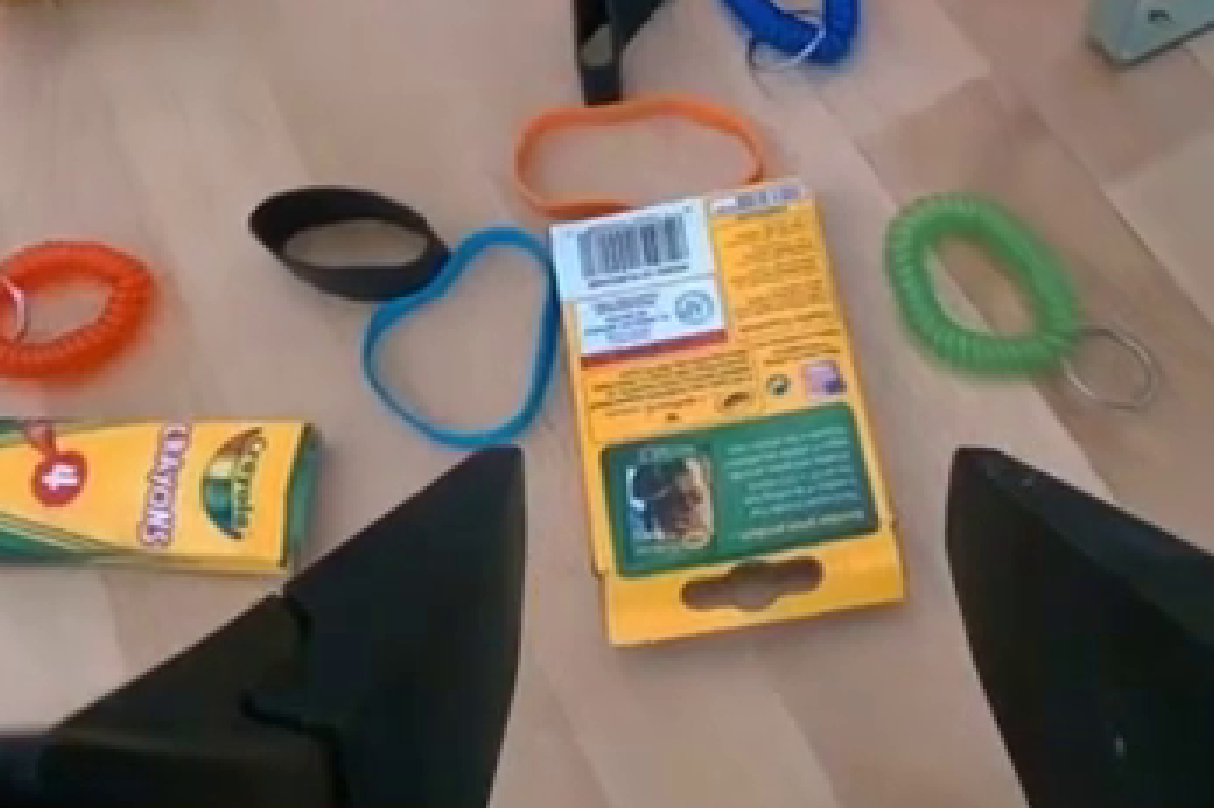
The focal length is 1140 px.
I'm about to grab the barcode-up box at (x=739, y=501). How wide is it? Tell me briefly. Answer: Roughly 0.069 meters.
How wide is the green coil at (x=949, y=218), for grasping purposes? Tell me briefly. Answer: About 0.045 meters, judging by the image.
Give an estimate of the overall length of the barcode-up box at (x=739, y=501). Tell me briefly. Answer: Roughly 0.112 meters.
